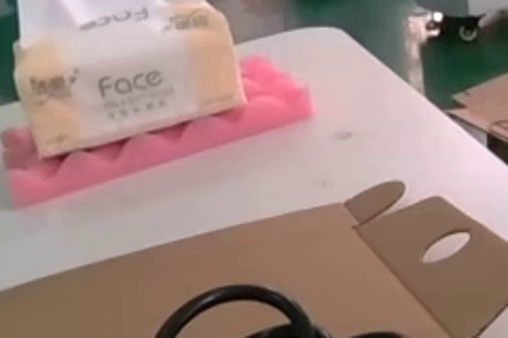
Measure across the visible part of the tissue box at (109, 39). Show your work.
Real size ≈ 15.0 cm
Edges: (15, 62), (221, 13)
Size in the image = √((221 − 15)² + (62 − 13)²) = 212 px
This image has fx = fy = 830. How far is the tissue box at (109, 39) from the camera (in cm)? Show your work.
Depth = focal length × real size ÷ size in the image = 830 × 15.0 ÷ 212 = 58.7 cm
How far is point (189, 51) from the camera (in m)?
0.592
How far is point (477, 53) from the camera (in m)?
2.562
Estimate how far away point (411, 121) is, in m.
0.603
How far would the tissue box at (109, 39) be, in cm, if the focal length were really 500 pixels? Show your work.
Depth = focal length × real size ÷ size in the image = 500 × 15.0 ÷ 212 = 35.4 cm
